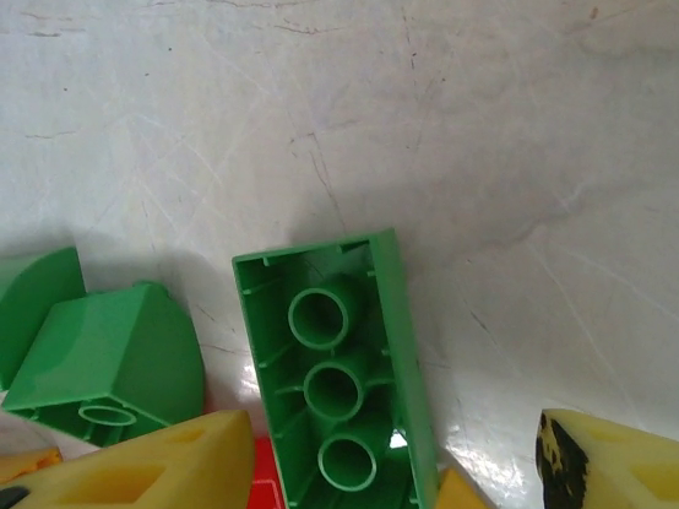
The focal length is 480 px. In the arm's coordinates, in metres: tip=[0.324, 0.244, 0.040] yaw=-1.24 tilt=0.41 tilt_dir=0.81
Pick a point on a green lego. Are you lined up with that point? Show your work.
Green lego: at (352, 290)
Where the gripper would land: (399, 424)
Error right in the picture ≈ -0.011 m
Error up in the picture ≈ 0.026 m
Picture right, in the arm's axes = (cos(yaw), sin(yaw)) = (cos(-1.24), sin(-1.24)) = (0.325, -0.946)
Picture up, in the arm's axes = (-sin(yaw), cos(yaw)) = (0.946, 0.325)
Move = error right * picture right + error up * picture up = -0.011 * (0.325, -0.946) + 0.026 * (0.946, 0.325) = (0.021, 0.019) m
New position = tip + move = (0.324, 0.244) + (0.021, 0.019) = (0.345, 0.263) m
Length of the move = sqrt(0.021^2 + 0.019^2) = 0.028 m
Lined up (within 0.02 m)? 0.028 >= 0.02, so no
